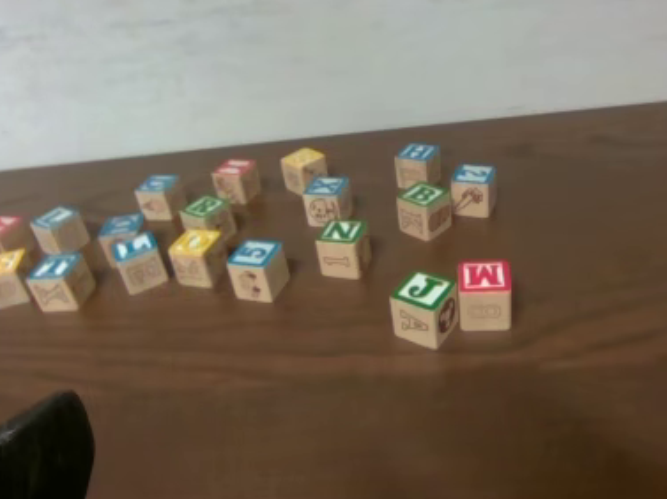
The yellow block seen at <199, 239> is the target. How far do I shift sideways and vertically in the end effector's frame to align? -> 12.2 cm left and 11.4 cm down
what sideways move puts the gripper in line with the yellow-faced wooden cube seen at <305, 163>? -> 5.4 cm left
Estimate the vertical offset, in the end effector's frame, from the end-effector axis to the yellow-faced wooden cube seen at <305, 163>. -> 9.3 cm down
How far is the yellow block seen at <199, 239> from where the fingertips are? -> about 34.3 cm
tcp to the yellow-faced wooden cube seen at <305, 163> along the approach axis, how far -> about 40.6 cm
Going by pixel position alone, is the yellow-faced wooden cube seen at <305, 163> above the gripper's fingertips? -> yes
